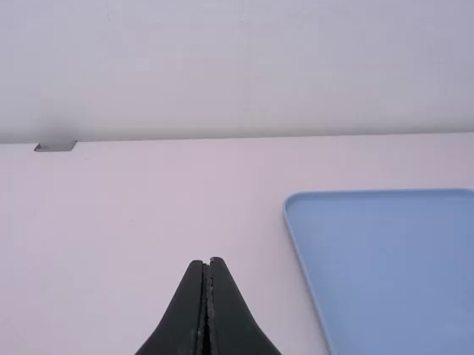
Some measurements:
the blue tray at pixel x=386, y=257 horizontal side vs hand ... right
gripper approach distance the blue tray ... 20 cm
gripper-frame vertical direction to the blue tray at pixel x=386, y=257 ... down
